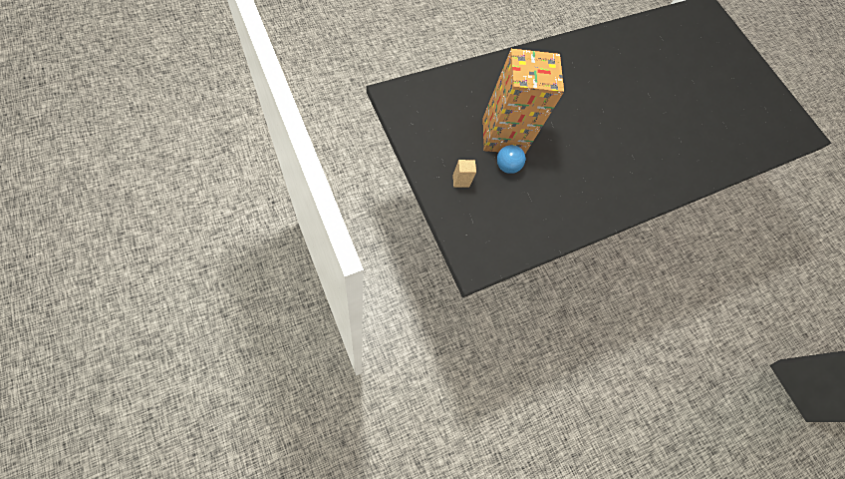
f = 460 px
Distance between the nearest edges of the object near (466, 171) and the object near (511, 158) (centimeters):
7
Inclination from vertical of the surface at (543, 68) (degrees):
90
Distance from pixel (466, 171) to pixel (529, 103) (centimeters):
19
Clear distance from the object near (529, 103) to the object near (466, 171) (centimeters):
8
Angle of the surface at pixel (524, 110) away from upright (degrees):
0
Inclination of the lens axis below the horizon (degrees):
68
